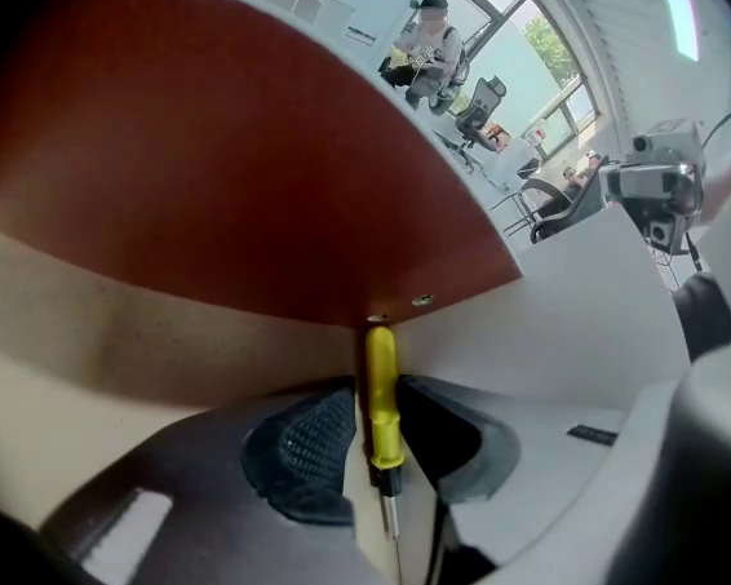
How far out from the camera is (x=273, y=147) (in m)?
0.025

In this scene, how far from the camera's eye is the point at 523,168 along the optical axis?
1.988 meters

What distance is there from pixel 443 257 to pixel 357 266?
28 mm

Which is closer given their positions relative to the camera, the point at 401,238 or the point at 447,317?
the point at 401,238

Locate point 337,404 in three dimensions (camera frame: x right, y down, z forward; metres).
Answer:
(-0.013, 0.053, 0.085)

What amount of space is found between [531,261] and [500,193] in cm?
315.6

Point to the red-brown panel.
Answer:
[216, 147]

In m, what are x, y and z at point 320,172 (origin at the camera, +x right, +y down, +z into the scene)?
(-0.008, -0.022, 0.032)

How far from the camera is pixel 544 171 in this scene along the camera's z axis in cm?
185.6

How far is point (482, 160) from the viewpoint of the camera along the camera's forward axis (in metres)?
2.144

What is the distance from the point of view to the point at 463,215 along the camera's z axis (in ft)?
0.142

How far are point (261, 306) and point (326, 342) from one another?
42 millimetres

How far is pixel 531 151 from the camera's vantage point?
1793 millimetres

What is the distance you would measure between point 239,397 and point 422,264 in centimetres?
9.5

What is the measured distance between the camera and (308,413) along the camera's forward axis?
6.5 cm

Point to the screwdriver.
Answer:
(384,399)

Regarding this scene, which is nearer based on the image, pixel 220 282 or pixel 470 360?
pixel 220 282

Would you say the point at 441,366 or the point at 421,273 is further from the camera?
the point at 441,366

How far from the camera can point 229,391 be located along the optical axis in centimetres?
7.3
